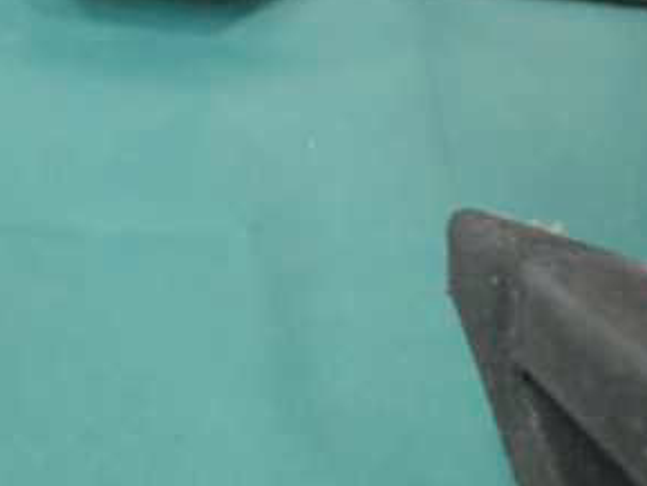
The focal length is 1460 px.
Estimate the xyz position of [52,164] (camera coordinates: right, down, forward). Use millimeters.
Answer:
(-113, -33, 606)

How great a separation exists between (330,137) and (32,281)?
0.171 m

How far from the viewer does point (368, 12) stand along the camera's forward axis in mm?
749

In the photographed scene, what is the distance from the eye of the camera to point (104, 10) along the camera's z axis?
70.9 centimetres

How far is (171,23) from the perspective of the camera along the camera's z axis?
2.324 feet

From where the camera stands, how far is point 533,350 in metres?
0.133

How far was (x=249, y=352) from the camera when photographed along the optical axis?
543mm

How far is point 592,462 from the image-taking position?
133mm

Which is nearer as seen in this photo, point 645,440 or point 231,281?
point 645,440

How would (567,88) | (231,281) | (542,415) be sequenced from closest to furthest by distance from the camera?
(542,415)
(231,281)
(567,88)

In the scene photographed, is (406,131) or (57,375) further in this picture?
(406,131)

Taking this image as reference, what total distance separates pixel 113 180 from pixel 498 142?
0.607 feet

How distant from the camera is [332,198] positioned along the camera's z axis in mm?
625

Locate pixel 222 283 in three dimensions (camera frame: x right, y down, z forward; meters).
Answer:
(-0.039, 0.016, 0.570)

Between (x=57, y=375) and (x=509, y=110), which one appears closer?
(x=57, y=375)

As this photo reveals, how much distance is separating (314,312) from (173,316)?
56mm

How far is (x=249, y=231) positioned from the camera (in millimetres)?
597

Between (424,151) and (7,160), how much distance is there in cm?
18.8

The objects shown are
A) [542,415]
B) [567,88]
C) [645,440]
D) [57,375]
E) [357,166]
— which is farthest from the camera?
[567,88]

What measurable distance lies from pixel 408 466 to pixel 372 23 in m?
0.295

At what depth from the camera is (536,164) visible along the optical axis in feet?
2.201

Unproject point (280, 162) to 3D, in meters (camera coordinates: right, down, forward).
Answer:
(-0.019, -0.035, 0.638)

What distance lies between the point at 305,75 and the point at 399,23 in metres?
0.075
